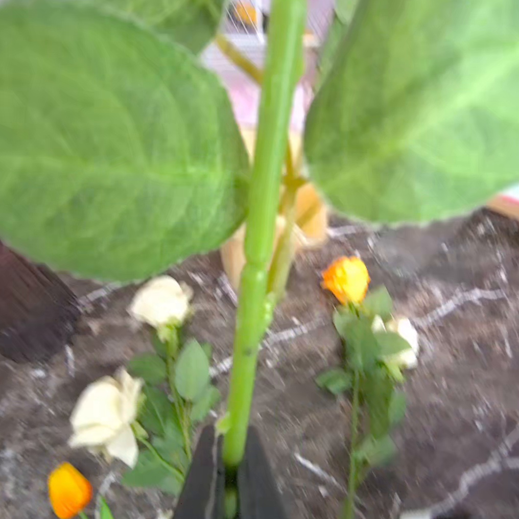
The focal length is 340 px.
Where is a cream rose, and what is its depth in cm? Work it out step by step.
Pixel: (103, 417)
Edges: (72, 413), (135, 418)
Span in the image = √((135 − 72)² + (418 − 413)²) = 63 px
Real span ≈ 6.5 cm
Depth = focal length × real span ÷ span in the image = 340 × 6.5 ÷ 63 = 35.1 cm
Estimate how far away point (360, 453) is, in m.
0.398
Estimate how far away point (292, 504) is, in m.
0.370
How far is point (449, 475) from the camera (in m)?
0.398
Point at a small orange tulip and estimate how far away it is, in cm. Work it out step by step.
Pixel: (69, 487)
Edges: (49, 475), (83, 509)
Span in the image = √((83 − 49)² + (509 − 475)²) = 48 px
Real span ≈ 4.7 cm
Depth = focal length × real span ÷ span in the image = 340 × 4.7 ÷ 48 = 33.3 cm
